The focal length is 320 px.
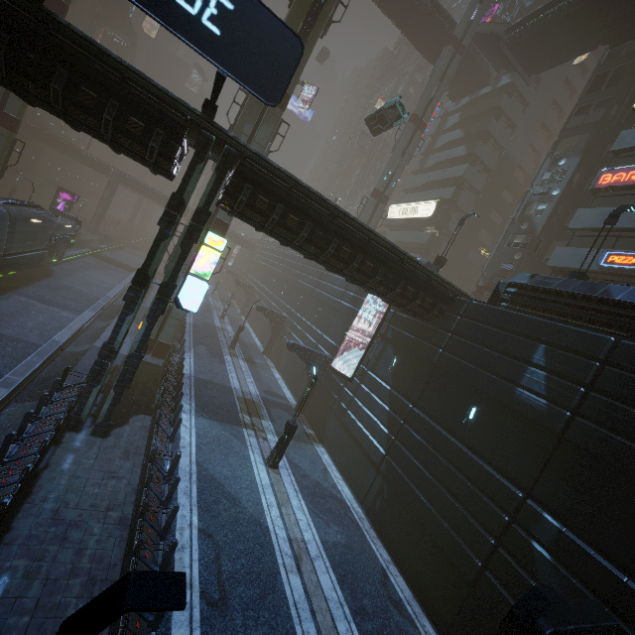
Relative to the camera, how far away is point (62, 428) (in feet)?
38.5

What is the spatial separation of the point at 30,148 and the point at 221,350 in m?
55.0

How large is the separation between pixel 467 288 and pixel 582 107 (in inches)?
835

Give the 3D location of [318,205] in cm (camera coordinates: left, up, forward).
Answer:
(-6, 469, 1334)

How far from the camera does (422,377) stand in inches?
648

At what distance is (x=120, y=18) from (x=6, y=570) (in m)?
87.8

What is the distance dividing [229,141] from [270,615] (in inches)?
585

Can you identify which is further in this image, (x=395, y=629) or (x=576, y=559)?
(x=395, y=629)

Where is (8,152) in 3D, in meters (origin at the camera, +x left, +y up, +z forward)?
(23.59, 12.61, 24.23)

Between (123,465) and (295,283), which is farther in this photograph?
(295,283)

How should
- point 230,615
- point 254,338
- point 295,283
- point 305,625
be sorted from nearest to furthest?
point 230,615 < point 305,625 < point 295,283 < point 254,338

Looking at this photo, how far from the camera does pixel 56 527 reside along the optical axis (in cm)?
859

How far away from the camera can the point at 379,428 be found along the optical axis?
17.3m

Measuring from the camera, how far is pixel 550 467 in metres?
10.5

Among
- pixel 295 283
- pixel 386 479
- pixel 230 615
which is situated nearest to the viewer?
pixel 230 615

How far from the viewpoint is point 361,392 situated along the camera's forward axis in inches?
774

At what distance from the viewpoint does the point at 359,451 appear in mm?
18109

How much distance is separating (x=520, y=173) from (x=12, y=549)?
2137 inches

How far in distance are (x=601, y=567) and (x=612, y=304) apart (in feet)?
26.6

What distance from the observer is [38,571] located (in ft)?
24.6

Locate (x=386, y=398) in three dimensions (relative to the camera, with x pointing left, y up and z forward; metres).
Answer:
(-3.84, -4.50, 17.69)

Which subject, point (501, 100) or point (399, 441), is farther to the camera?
point (501, 100)

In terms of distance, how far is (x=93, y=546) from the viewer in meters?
8.60
